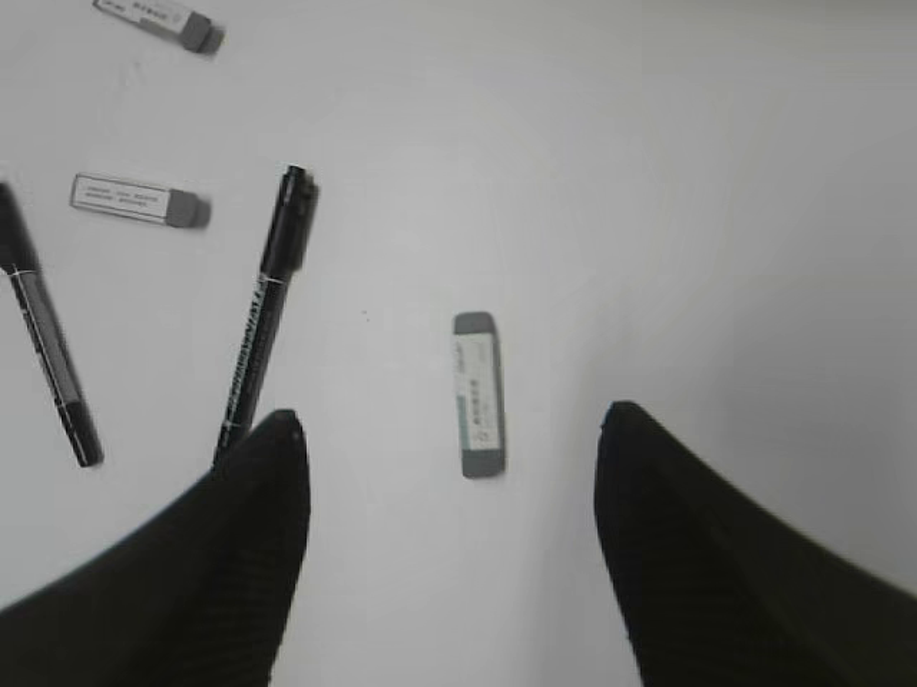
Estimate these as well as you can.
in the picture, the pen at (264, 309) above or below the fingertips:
Above
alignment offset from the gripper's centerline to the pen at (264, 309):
Left: 7.5 cm; down: 4.4 cm
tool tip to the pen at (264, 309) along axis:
16.8 cm
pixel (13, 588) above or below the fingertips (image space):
Below
